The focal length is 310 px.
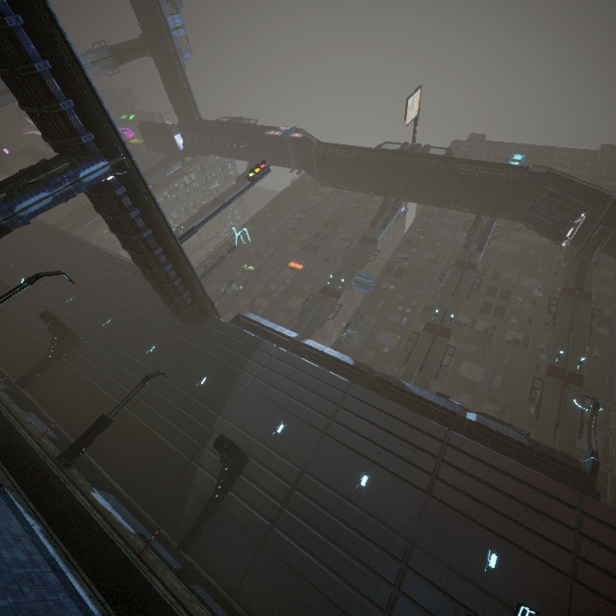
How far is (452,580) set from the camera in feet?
43.3

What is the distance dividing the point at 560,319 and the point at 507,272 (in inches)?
586

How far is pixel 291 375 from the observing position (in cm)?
2059

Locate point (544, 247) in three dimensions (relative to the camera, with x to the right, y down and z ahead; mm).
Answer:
(31263, -7959, 40750)

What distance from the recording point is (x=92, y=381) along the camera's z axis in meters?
22.5

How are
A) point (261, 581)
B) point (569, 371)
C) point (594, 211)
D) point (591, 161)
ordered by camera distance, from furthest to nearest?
point (591, 161) > point (594, 211) > point (569, 371) > point (261, 581)

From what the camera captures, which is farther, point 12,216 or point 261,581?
point 261,581

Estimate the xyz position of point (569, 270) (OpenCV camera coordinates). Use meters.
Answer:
(24.53, -3.48, 28.91)

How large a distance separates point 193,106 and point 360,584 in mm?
62102

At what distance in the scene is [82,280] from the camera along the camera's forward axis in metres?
30.7

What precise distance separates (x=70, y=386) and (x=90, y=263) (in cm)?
1527

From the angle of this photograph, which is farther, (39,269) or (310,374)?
(39,269)

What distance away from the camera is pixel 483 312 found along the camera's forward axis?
3553 cm

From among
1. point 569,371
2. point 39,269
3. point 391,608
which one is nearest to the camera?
point 391,608

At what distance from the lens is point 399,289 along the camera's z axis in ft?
128

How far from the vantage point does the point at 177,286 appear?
21.4 meters

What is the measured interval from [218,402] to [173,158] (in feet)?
173

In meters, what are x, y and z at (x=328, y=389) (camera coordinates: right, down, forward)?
(1.32, 5.18, 19.61)

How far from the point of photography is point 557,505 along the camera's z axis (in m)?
14.4

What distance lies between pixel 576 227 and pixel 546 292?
10936 mm

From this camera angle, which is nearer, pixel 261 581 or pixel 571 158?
pixel 261 581

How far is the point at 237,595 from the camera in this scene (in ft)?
45.8

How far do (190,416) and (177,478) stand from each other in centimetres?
353
